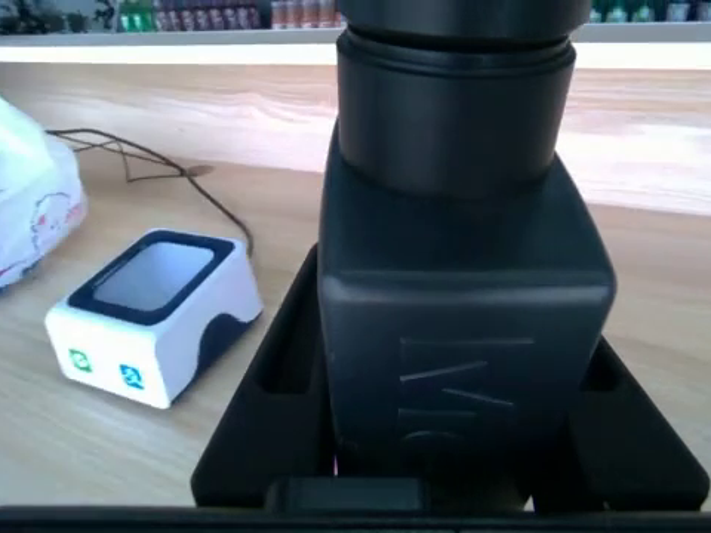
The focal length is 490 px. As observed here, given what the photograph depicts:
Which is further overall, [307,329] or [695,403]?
[695,403]

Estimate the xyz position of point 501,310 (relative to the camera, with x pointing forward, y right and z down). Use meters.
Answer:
(0.059, 0.018, 0.005)

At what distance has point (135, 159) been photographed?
70.2 centimetres

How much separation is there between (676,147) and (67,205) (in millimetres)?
571

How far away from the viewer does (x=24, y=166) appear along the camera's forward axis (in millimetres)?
536

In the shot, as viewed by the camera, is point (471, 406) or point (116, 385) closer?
point (471, 406)

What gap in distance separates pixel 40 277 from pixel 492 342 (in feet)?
1.574

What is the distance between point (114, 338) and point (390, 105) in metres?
0.265

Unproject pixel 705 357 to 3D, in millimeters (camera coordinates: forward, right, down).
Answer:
(284, 217, 57)

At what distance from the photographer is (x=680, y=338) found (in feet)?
0.981

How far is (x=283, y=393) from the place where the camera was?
0.269ft

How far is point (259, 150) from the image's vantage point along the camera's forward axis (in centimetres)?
61.6

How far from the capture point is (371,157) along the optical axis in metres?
0.069

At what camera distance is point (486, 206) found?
6.7cm

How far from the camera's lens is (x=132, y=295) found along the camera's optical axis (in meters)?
0.300

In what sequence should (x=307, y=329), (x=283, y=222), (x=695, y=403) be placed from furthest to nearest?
(x=283, y=222) → (x=695, y=403) → (x=307, y=329)

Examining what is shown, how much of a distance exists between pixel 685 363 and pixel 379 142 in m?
0.302

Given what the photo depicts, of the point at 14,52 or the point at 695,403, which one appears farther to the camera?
the point at 14,52

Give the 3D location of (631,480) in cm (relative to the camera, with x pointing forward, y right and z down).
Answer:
(6.5, 3.9, 3.0)

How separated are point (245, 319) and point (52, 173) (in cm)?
28.7

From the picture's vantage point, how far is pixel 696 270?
35.4 centimetres

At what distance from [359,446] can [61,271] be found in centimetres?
45.2

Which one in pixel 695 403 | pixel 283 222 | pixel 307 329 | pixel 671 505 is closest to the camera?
pixel 671 505
